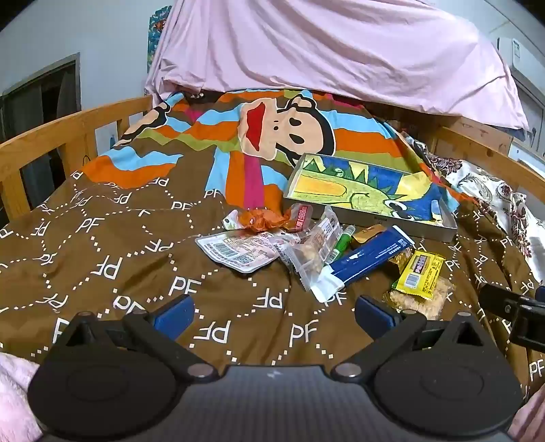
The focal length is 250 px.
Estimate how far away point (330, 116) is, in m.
0.740
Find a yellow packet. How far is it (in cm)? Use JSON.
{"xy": [420, 274], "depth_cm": 30.3}
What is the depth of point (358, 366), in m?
0.060
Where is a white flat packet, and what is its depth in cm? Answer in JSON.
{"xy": [235, 252], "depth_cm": 33.6}
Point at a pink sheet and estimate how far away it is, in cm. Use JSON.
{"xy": [324, 51], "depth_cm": 74.3}
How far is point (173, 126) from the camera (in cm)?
67.3
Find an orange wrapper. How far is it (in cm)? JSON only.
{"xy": [262, 219], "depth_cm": 38.6}
